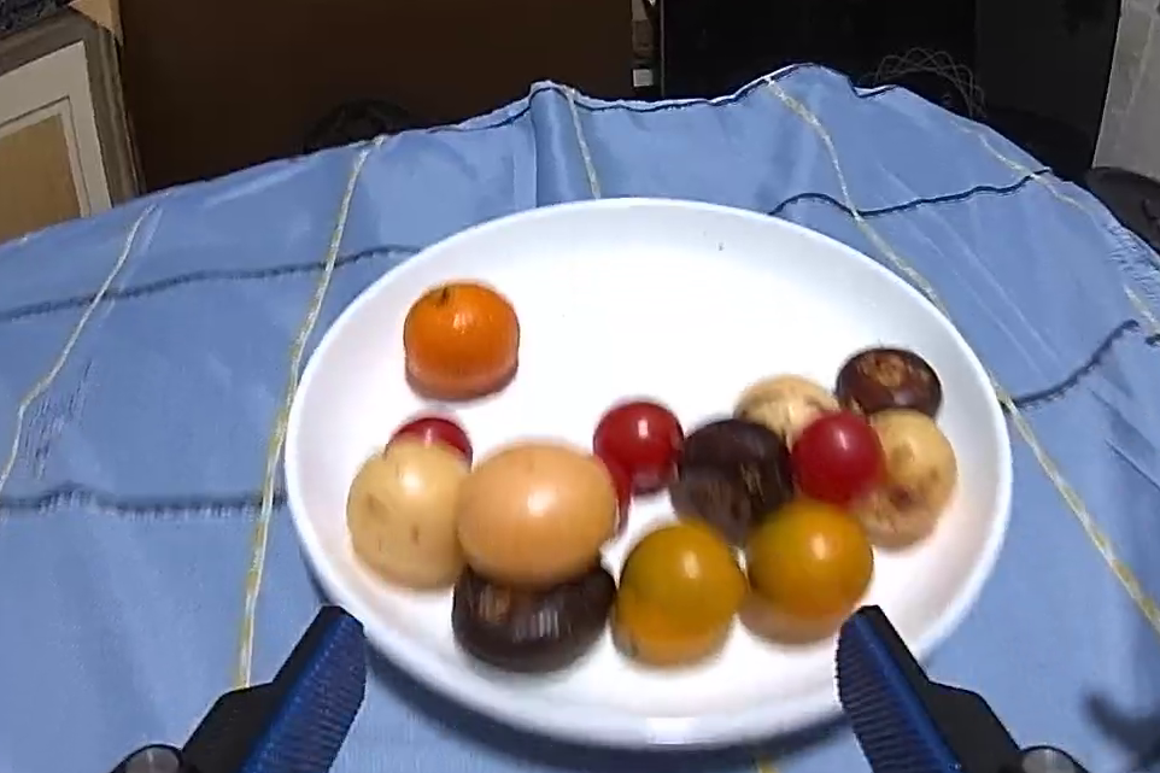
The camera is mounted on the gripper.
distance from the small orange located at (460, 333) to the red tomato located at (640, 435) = 81 millimetres.
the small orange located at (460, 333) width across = 44 millimetres.
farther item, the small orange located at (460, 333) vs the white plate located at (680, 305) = The white plate.
